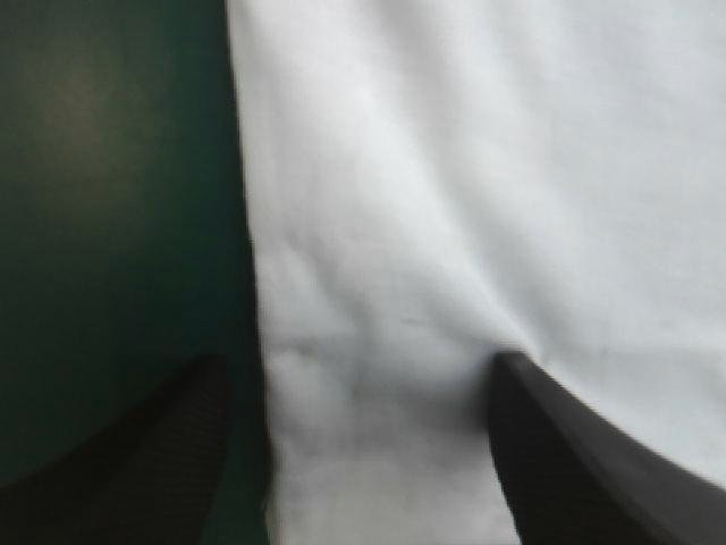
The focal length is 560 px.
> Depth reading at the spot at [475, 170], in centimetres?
10.6 cm
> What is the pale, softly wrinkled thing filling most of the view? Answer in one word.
Cloth
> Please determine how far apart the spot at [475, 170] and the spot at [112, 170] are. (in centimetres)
6.8 cm
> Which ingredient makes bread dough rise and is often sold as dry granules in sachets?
Yeast
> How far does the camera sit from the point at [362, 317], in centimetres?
11.2 cm
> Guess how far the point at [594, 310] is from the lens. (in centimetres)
11.7 cm
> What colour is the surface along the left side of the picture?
Dark green
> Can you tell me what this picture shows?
A close-up of a wrinkled white cloth lying on a dark green surface, with two dark, blurry gripper fingers reaching in from the bottom.
